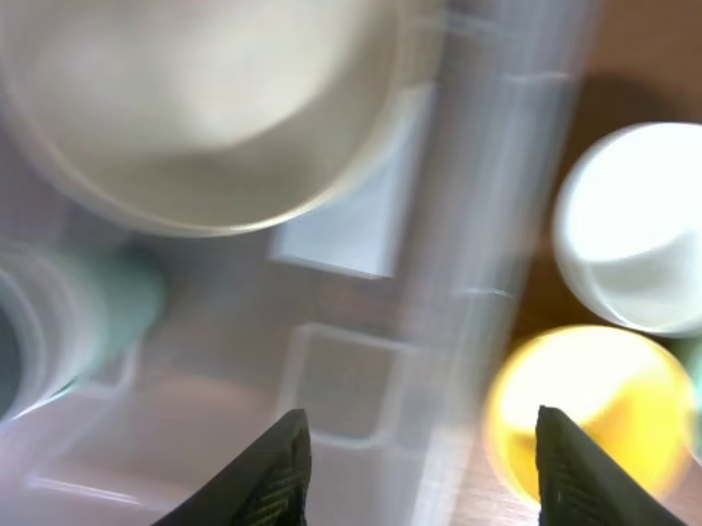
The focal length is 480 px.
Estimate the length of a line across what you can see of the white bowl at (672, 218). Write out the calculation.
Actual span ≈ 12.1 cm
Edges: (670, 123), (670, 333)
Apparent span = 333 - 123 = 210 px
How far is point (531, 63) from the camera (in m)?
0.305
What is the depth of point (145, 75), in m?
0.263
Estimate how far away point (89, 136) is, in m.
0.244
